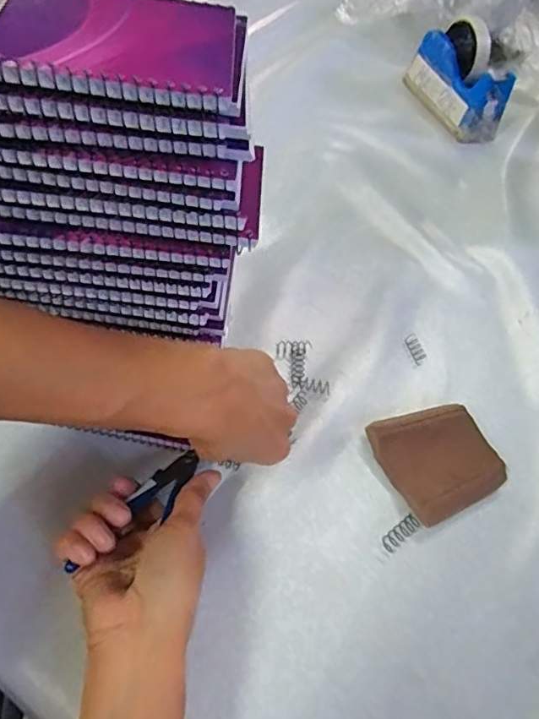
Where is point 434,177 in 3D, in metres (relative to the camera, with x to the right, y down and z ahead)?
(0.215, -0.237, 0.710)

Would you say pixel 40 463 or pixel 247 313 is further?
pixel 247 313

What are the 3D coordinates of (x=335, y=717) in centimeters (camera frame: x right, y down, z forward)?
(4.1, 22.0, 33.6)

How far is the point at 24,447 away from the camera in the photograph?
411mm

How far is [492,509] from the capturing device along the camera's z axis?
430 mm

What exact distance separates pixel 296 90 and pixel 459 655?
705mm

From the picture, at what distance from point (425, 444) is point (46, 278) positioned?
1.014 feet

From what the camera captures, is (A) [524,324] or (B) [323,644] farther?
(A) [524,324]

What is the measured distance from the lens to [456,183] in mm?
708

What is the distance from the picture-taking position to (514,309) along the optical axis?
0.57 metres

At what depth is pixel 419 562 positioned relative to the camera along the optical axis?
400mm

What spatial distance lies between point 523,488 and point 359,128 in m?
0.52

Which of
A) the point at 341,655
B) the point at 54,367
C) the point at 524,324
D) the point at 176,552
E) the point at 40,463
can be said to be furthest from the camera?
the point at 524,324

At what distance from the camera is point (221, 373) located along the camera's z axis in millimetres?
285

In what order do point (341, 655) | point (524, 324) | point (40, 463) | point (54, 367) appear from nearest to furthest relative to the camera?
point (54, 367), point (341, 655), point (40, 463), point (524, 324)

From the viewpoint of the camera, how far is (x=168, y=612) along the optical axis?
0.29 m

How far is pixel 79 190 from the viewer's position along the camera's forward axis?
9.66 inches

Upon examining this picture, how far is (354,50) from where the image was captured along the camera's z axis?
0.88 m

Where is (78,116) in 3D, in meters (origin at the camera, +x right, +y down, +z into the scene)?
(-0.076, -0.097, 0.218)

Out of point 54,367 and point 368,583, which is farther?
point 368,583

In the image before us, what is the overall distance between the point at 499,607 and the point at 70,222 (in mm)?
375

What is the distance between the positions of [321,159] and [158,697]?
588 millimetres

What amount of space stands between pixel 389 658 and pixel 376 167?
21.85 inches
